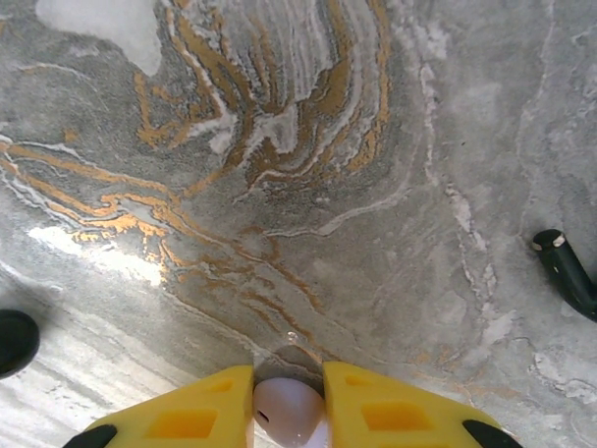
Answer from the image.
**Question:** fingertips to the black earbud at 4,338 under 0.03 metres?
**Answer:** no

